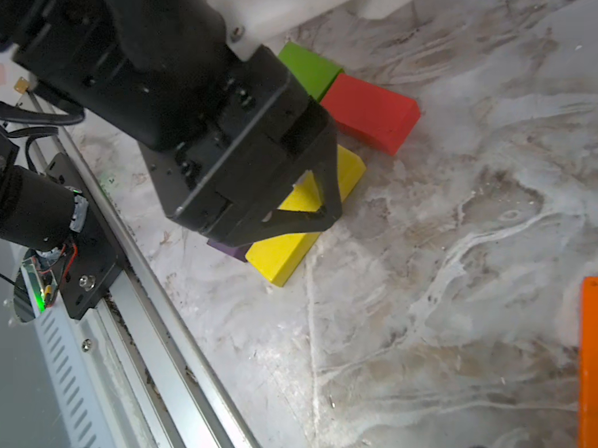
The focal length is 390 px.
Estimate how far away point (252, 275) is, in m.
0.261
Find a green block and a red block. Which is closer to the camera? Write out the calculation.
Green block: pixel (314, 70), depth ≈ 26.9 cm
Red block: pixel (376, 113), depth ≈ 23.3 cm
Comparison: 23.3 < 26.9
Answer: red block
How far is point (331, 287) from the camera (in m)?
0.230
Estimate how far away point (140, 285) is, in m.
0.323
